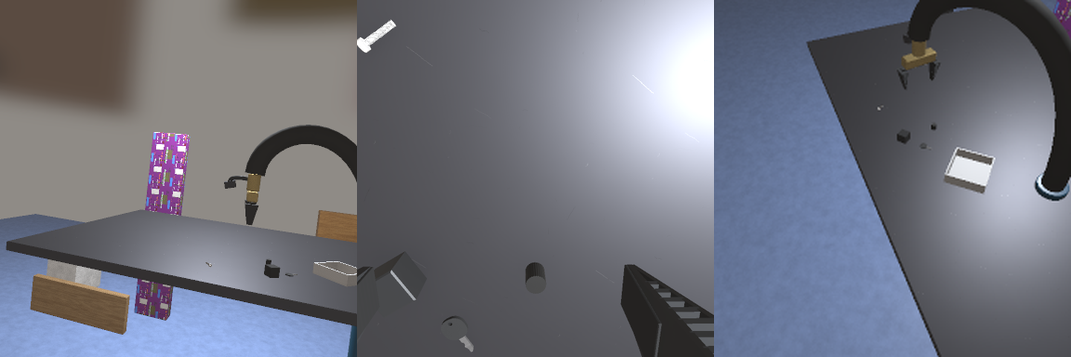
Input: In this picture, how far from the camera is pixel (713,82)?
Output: about 0.238 metres
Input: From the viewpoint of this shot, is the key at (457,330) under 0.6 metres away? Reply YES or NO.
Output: YES
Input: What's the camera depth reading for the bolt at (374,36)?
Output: about 0.212 metres
